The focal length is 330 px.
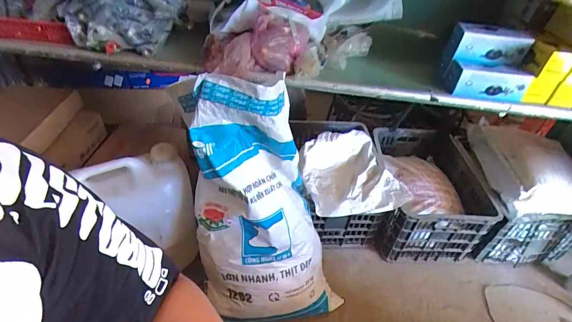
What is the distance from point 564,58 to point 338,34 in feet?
1.888

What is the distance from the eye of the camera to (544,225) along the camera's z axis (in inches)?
44.50

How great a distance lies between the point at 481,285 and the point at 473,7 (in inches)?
37.75

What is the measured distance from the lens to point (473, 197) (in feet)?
4.330

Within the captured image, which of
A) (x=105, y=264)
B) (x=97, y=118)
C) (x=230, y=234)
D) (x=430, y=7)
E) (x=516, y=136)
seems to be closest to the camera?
(x=105, y=264)

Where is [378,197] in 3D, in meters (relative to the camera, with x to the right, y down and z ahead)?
(0.290, 0.115, 1.046)

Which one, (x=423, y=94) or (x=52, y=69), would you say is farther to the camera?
(x=52, y=69)

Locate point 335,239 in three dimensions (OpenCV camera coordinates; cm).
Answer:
(18.8, 29.8, 125.8)

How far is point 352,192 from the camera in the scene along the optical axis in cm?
103.1

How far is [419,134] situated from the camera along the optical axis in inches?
56.16

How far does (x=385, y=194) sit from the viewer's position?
105.7cm

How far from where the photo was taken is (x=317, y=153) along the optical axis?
1.124m

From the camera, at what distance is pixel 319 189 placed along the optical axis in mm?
1068

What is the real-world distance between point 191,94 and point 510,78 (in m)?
0.771

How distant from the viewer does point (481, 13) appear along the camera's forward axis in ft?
3.649

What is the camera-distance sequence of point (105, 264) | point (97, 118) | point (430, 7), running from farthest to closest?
point (97, 118), point (430, 7), point (105, 264)

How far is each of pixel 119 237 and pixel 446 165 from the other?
4.748 feet

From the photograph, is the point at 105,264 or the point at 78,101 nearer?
the point at 105,264

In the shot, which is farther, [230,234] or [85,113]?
[85,113]

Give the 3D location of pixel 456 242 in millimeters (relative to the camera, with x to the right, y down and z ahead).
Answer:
(605, 287, 1180)

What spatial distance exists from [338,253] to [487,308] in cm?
53.4

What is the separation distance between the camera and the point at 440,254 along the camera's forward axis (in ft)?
4.039

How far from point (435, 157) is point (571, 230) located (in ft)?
1.713
